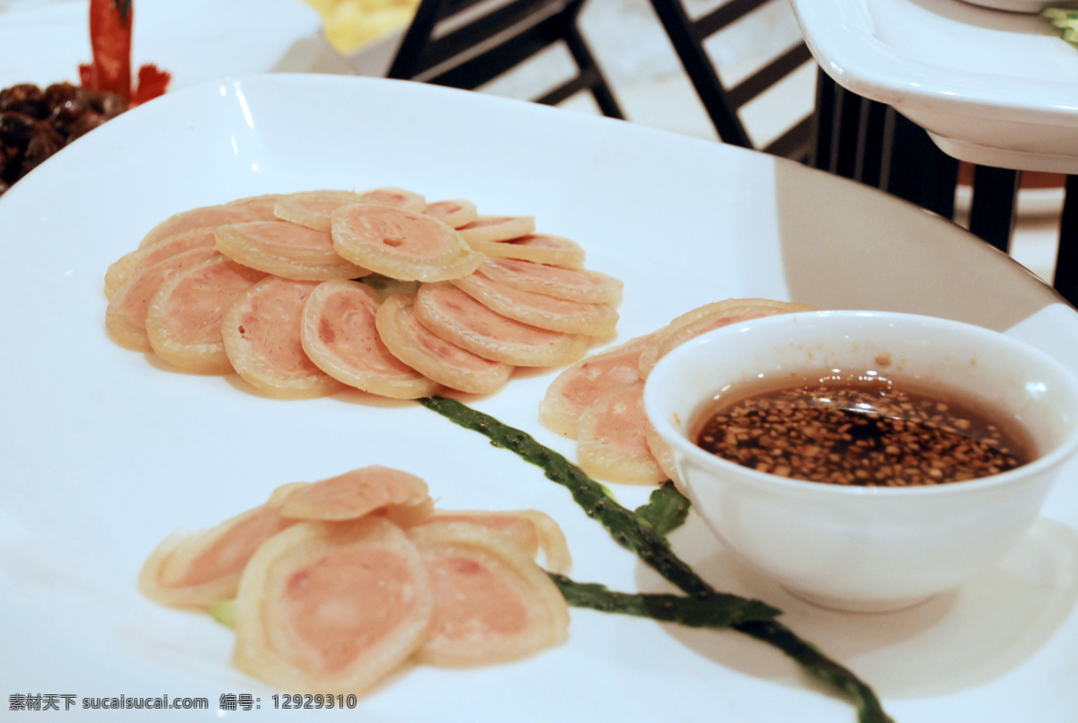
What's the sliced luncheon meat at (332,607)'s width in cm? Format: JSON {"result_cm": 4.6}
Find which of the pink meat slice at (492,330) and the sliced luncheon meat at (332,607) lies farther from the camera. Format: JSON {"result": "pink meat slice"}
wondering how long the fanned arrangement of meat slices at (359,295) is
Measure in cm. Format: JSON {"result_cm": 15.5}
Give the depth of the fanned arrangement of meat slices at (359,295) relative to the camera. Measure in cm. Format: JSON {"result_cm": 42.3}
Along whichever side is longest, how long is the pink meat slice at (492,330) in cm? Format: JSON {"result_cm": 5.0}
